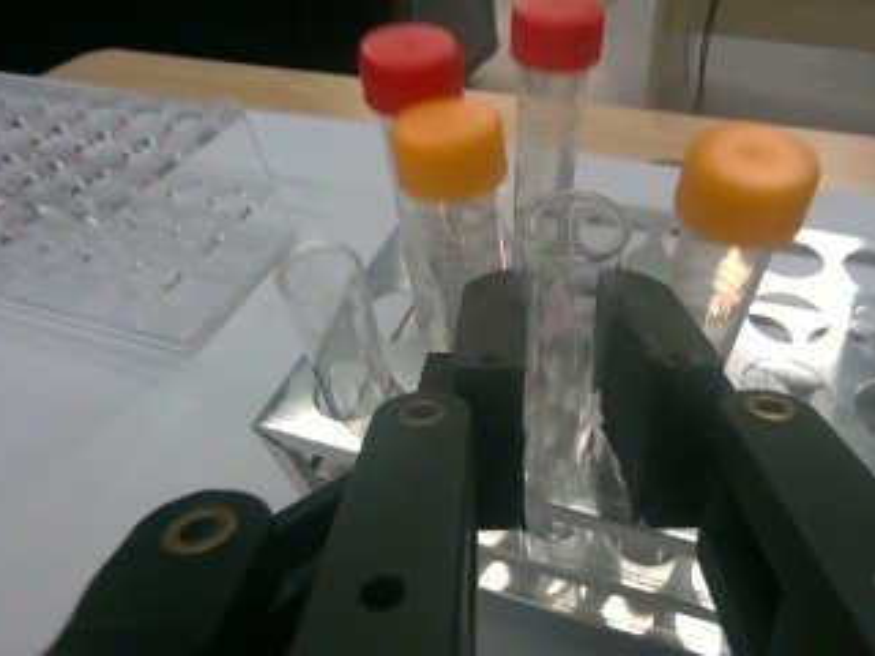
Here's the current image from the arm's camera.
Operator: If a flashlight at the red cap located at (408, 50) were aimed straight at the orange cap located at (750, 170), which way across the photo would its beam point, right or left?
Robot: right
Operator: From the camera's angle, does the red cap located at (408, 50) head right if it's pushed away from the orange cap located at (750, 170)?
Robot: no
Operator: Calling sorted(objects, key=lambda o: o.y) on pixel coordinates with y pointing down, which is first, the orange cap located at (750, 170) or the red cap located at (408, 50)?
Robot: the red cap
